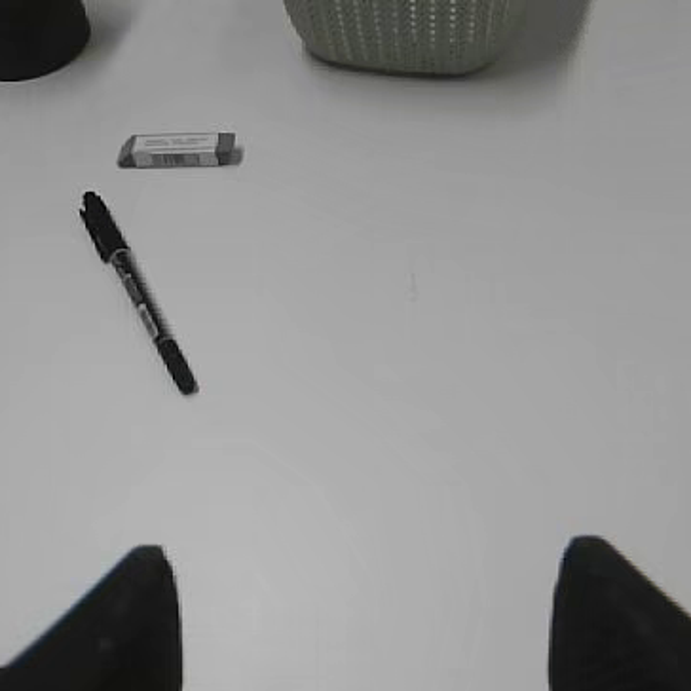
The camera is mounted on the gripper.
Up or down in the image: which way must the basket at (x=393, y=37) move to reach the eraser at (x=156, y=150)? down
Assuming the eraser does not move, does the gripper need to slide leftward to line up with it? Yep.
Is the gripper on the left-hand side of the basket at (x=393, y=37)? Yep.
